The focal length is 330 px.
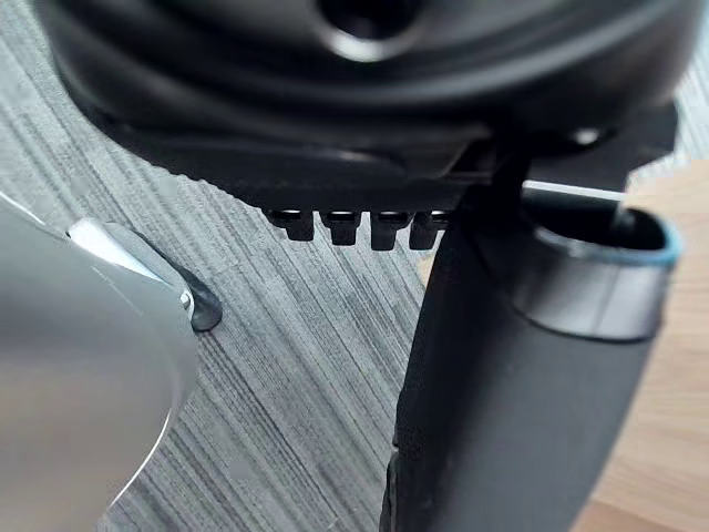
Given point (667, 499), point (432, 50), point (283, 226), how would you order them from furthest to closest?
point (667, 499) > point (283, 226) > point (432, 50)

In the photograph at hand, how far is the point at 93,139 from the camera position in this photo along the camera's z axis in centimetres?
48.4

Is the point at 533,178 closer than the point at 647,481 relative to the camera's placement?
Yes

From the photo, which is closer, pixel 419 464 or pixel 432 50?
pixel 432 50

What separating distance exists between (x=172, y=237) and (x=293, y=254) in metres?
0.190

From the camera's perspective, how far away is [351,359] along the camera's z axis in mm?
630

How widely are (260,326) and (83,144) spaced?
14.58 inches

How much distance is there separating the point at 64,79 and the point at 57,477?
6.98 inches

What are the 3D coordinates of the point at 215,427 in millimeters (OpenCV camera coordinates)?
(-239, 224, 519)

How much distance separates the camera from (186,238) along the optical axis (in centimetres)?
52.6

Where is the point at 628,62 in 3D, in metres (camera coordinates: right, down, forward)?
(0.029, -0.025, 0.036)

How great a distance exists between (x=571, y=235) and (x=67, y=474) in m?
0.218

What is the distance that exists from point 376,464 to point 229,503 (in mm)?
257

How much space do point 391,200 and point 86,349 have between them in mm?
172

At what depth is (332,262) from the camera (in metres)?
0.632

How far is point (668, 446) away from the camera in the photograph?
373 millimetres

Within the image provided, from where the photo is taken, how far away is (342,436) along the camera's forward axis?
606 millimetres

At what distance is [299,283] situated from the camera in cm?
60.0

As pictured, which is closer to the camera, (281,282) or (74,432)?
(74,432)

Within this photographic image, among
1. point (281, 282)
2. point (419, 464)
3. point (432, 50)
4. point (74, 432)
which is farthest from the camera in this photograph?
point (281, 282)

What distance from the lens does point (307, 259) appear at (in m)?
0.611

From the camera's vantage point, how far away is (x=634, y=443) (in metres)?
0.408

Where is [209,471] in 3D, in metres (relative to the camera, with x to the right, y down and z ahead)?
(-0.243, 0.289, 0.510)
